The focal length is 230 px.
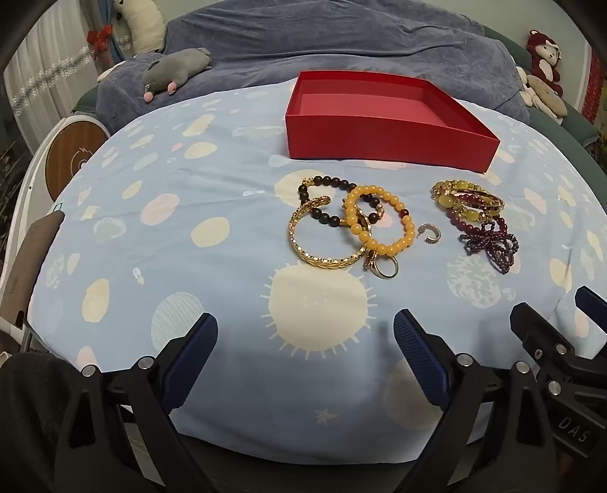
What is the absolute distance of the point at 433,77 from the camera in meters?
0.694

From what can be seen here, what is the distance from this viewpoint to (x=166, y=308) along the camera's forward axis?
141mm

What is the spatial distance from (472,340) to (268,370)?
12.8cm

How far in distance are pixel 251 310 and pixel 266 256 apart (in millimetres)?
41

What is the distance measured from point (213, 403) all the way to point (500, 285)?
0.213 metres

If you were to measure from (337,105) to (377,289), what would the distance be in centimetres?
31.0

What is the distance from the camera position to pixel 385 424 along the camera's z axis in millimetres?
92

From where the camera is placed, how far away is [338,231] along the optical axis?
17.1 centimetres

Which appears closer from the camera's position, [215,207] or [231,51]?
[215,207]

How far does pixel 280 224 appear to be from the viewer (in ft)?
0.585

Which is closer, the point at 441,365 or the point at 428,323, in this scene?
the point at 441,365

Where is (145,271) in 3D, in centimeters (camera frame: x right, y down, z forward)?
(-13.0, 2.1, 16.0)

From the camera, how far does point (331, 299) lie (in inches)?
5.52

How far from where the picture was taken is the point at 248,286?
149mm

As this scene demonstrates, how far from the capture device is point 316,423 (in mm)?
96

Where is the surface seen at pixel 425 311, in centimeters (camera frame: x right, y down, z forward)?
(7.6, 4.1, 13.0)

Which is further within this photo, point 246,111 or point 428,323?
point 246,111

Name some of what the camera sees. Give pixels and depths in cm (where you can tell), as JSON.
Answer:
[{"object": "small silver hoop earring", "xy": [431, 233]}, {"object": "gold ring", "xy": [387, 269]}, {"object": "yellow bead bracelet", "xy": [383, 224]}, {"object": "open rectangular red cardboard box", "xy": [379, 140], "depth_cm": 20.3}, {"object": "dark brown bead bracelet", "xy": [324, 218]}, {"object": "round gold bangle", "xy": [323, 243]}]
